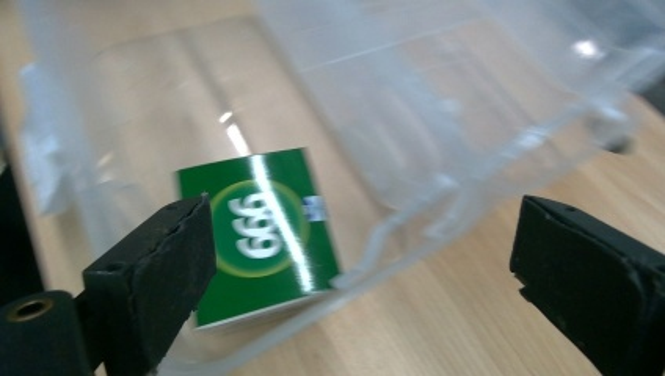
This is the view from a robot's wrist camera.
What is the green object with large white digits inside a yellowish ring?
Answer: It is a small green box.
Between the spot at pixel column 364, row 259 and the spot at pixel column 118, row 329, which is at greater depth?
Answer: the spot at pixel column 364, row 259
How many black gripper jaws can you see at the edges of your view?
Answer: There are two black gripper jaws in view.
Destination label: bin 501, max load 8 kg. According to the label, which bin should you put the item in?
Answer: The item should go in bin 501.
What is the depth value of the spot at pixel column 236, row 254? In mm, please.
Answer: 211 mm
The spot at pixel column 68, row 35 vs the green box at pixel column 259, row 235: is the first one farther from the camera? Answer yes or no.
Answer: yes
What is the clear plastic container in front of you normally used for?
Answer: Holding and sorting items
